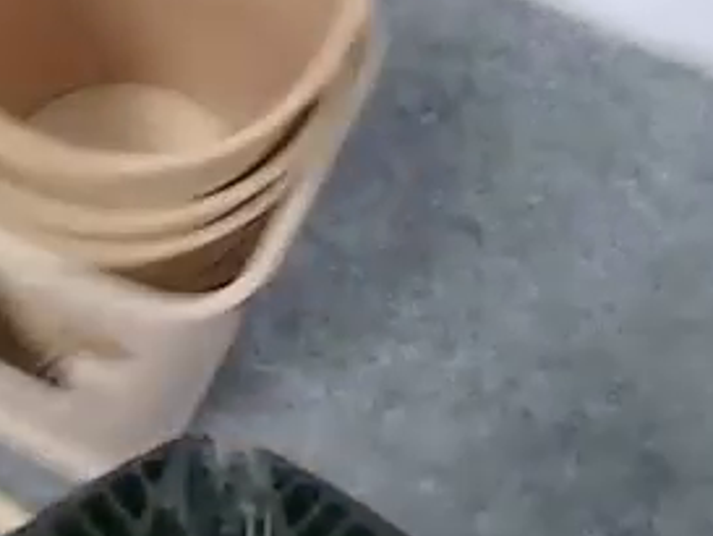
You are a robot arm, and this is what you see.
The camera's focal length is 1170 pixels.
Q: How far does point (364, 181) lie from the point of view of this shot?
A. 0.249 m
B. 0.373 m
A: B. 0.373 m
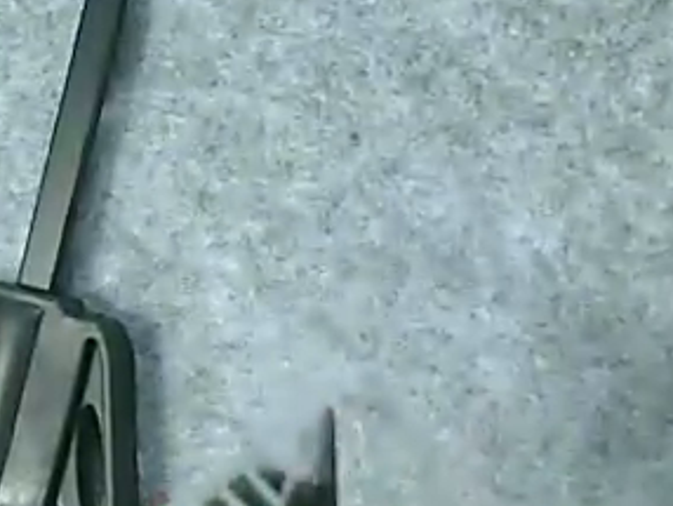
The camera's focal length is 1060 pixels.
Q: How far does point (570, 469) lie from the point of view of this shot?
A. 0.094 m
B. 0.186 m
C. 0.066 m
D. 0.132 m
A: B. 0.186 m
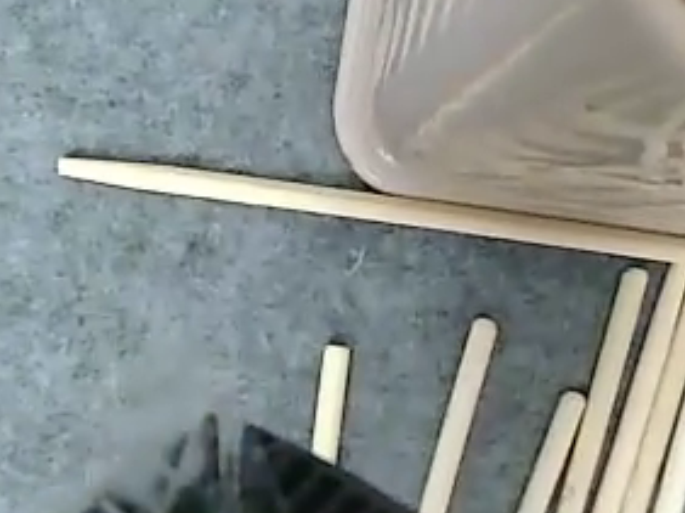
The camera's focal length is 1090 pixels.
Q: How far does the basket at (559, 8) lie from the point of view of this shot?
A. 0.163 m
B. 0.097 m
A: B. 0.097 m
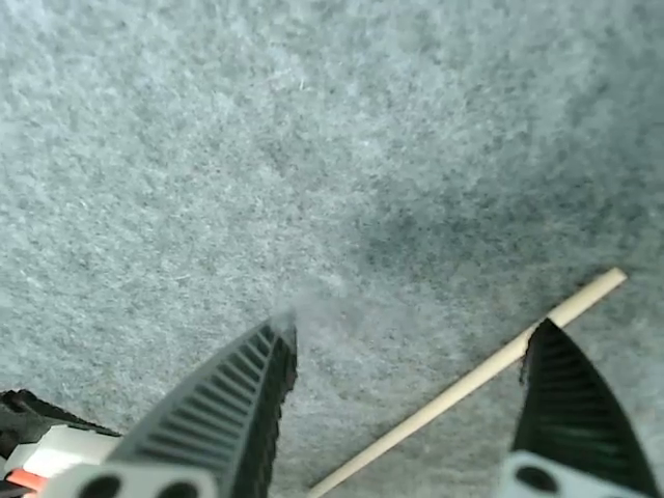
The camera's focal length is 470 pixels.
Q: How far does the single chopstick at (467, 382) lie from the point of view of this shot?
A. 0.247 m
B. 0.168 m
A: B. 0.168 m
